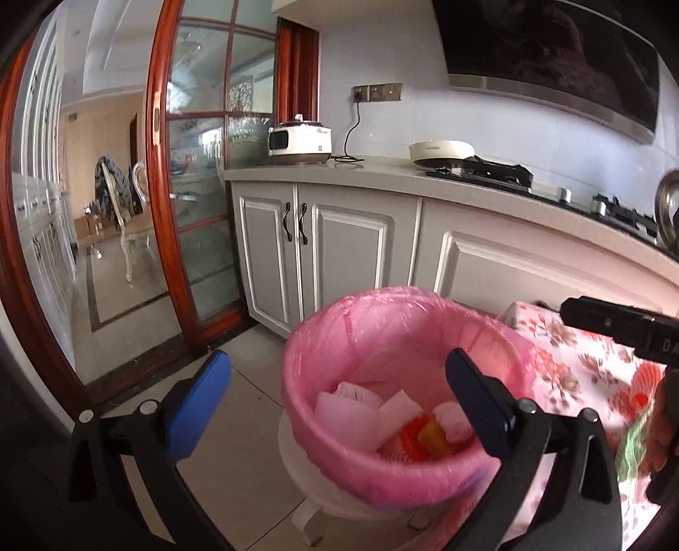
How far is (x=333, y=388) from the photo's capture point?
33.4cm

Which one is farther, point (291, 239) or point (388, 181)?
point (291, 239)

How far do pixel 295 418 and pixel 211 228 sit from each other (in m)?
1.152

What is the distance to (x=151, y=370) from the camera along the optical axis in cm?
96.2

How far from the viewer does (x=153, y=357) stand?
103.8cm

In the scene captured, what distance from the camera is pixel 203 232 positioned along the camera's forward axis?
108.5cm

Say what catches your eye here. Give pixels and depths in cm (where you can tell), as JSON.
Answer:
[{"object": "pink-lined trash bin", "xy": [352, 339], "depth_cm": 33.6}, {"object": "red-orange mesh sleeve", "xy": [407, 437]}, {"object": "floral tablecloth", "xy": [564, 360]}, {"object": "rice cooker", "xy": [301, 142], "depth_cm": 93.5}, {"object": "white foam sheet", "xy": [345, 418], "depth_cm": 27.1}, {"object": "counter", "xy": [390, 180], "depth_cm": 54.0}]

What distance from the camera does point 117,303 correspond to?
1.435 meters

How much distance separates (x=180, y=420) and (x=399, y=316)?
30.0cm

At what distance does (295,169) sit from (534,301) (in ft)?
2.291

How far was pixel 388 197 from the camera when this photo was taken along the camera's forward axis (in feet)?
1.905

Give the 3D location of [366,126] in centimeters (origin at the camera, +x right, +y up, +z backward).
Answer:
(13.1, 72.7, -109.8)

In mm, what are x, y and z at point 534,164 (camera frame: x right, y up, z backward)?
(752, 442, -727)

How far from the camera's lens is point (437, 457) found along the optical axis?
244 mm

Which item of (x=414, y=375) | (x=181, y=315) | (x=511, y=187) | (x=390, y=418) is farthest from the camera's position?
(x=181, y=315)

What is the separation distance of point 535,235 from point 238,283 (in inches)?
52.00

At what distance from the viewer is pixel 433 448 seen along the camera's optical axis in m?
0.251

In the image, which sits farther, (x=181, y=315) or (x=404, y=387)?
(x=181, y=315)
